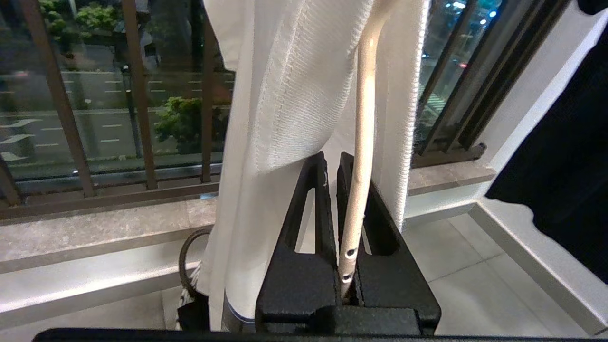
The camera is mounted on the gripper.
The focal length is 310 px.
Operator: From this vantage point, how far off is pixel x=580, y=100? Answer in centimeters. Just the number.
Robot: 53.7
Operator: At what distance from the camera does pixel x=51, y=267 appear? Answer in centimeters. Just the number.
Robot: 70.5
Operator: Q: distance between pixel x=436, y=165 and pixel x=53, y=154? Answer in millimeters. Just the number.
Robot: 1219
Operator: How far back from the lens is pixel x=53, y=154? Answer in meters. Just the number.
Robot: 0.664
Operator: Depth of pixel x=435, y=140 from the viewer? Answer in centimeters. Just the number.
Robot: 115.5
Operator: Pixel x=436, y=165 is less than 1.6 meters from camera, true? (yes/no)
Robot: Yes.
